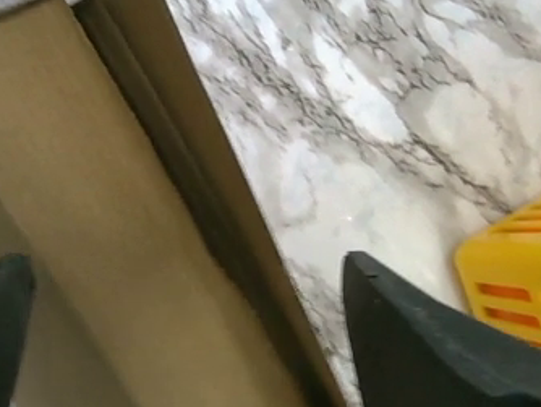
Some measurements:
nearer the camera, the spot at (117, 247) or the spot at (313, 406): The spot at (117, 247)
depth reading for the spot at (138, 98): 175 mm
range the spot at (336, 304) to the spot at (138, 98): 193 mm
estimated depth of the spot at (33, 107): 160 mm
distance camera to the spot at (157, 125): 177 mm
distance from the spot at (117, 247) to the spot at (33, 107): 44 mm
